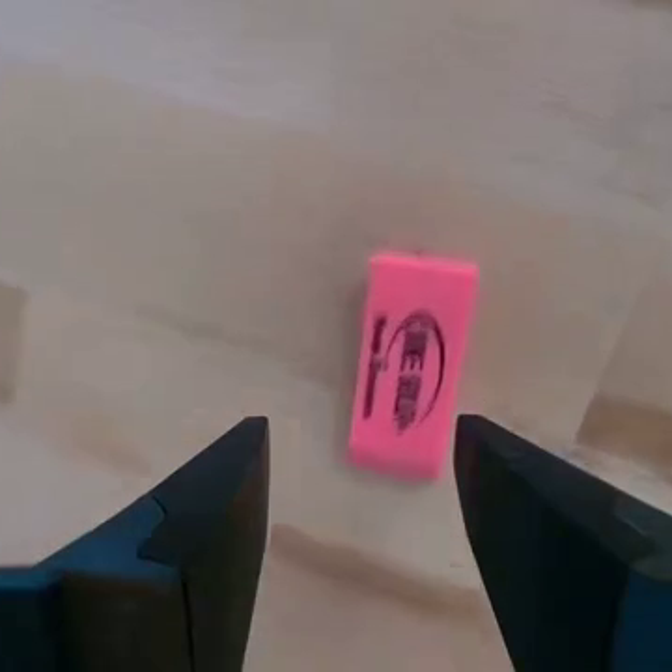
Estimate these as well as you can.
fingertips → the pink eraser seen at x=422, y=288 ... 3.4 centimeters.
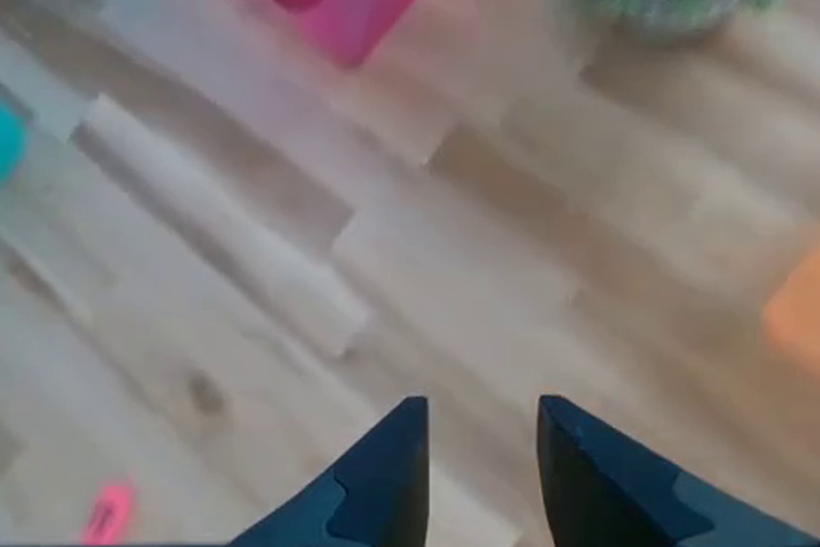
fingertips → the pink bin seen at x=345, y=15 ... 35.1 centimeters.
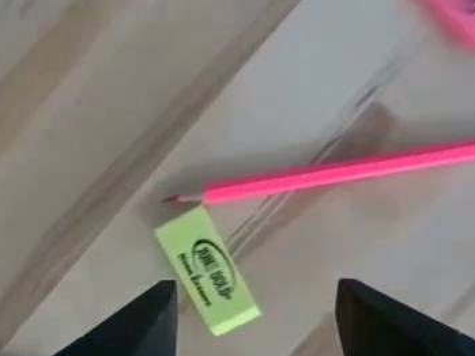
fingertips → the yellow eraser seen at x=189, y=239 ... 5.6 centimeters.
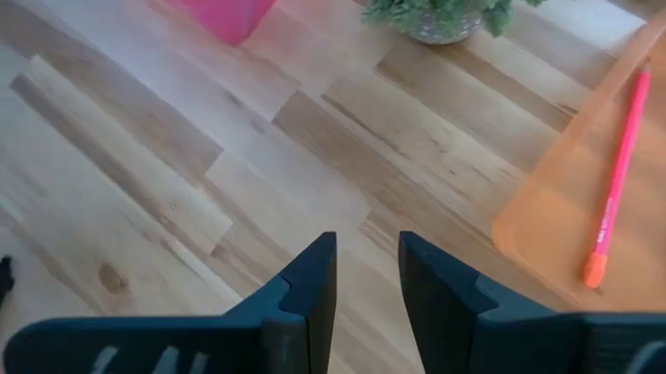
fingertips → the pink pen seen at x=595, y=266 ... 22.9 centimeters.
